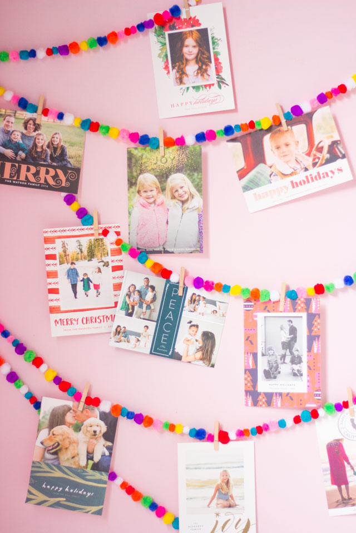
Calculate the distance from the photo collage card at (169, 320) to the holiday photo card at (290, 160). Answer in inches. approximately 12.7 in
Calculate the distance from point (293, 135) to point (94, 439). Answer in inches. approximately 23.2 in
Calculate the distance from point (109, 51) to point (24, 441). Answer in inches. approximately 25.8 in
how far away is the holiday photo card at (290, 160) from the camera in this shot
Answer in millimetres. approximately 1032 mm
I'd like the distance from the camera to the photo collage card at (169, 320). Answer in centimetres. approximately 104.7 cm
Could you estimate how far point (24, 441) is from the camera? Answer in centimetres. approximately 107.2 cm
